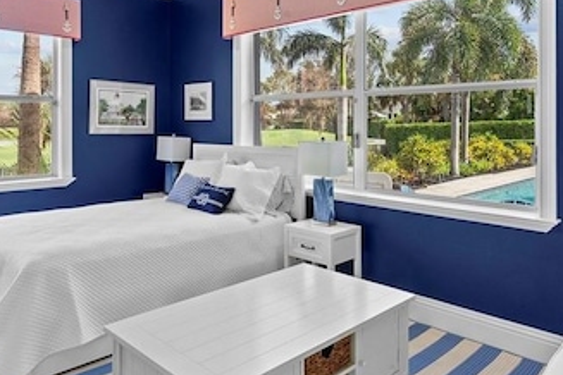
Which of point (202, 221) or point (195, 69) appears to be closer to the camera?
point (202, 221)

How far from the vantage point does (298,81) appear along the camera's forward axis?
391cm

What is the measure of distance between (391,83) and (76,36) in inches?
112

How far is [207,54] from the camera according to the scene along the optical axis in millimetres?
4520

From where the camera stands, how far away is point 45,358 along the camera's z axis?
2.45 meters

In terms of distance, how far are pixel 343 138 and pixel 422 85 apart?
30.4 inches

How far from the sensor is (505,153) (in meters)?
2.79

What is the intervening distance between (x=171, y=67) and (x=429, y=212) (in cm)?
324

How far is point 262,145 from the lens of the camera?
14.1 ft

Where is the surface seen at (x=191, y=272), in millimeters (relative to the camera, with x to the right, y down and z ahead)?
(-531, 485, 2929)

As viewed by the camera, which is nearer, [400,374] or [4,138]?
[400,374]

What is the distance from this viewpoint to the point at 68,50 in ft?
13.9

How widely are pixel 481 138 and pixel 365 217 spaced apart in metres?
0.94

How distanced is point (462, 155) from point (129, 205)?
243 centimetres

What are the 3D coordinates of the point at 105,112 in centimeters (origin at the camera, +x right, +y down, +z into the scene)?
(-169, -74, 456)

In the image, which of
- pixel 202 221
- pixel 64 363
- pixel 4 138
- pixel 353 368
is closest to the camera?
pixel 353 368

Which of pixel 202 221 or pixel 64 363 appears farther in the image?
pixel 202 221

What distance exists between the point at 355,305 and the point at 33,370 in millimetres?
1570

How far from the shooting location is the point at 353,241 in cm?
328

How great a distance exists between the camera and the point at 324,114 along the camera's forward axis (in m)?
3.74

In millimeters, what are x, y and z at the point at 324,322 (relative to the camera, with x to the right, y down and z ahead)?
(175, 531, 2019)

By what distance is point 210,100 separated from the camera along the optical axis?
4.54 metres

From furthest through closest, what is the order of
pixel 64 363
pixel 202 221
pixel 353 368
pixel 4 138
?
pixel 4 138 → pixel 202 221 → pixel 64 363 → pixel 353 368
